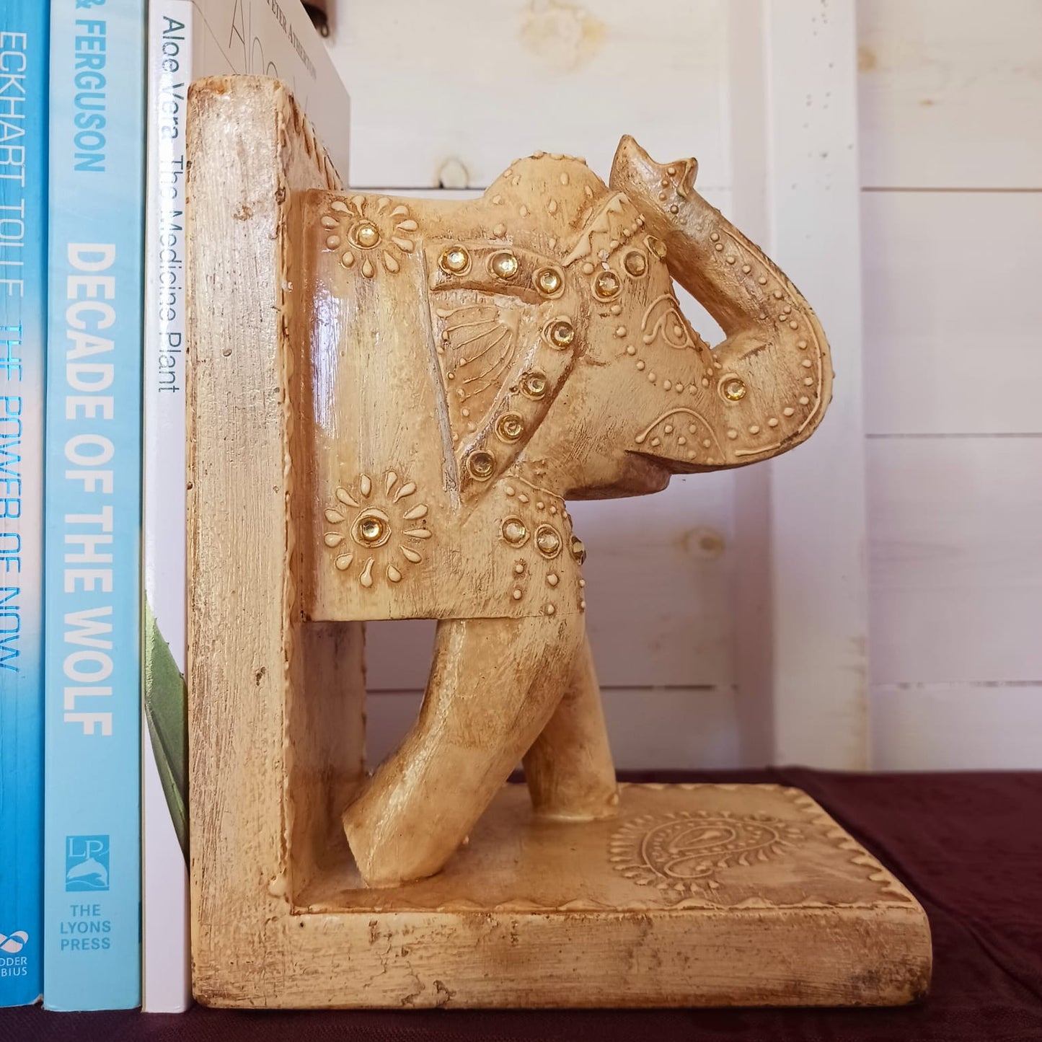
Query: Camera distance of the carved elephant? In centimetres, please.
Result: The estimated depth of the carved elephant from the camera is 24.9 cm.
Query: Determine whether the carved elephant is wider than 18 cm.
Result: No
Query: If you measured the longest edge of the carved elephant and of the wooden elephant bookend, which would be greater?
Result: When the carved elephant is compared to the wooden elephant bookend, the one with the greater longest dimension is the wooden elephant bookend.
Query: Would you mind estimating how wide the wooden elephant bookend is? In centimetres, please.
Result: The real-world width of the wooden elephant bookend is close to 12.9 cm.
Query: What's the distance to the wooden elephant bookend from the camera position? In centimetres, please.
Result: The wooden elephant bookend appears at a camera distance of 24.7 cm.
